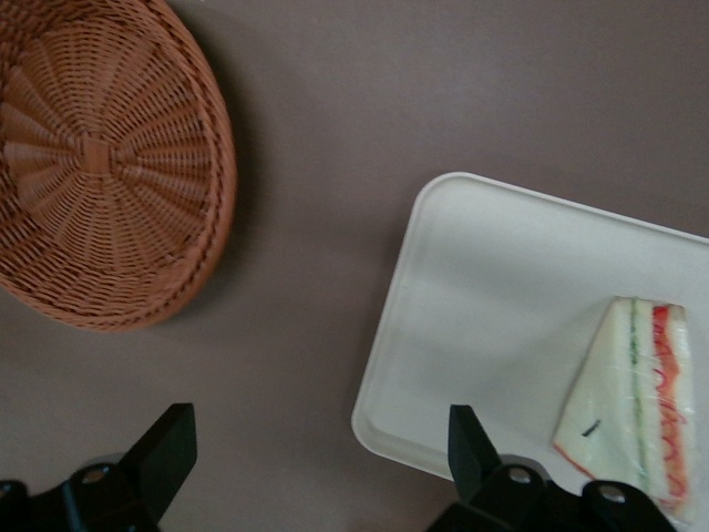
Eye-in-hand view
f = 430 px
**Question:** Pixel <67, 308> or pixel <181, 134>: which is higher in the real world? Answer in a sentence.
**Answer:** Pixel <67, 308> is higher.

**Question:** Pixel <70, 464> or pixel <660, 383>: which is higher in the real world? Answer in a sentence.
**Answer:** It's pixel <660, 383>.

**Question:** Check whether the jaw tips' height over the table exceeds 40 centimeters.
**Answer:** No

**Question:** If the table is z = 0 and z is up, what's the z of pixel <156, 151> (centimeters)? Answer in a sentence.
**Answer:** Its height is 1.6 centimeters.

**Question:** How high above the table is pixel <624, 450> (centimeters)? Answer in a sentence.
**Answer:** It's 6.8 centimeters up.

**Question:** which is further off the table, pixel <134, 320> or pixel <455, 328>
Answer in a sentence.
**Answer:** It's pixel <134, 320>.

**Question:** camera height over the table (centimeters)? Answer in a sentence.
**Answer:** The camera is at 34.7 centimeters.

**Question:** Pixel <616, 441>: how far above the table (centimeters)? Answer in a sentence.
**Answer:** Its height is 6.2 centimeters.

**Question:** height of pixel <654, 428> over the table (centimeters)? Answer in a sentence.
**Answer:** It's 6.8 centimeters up.

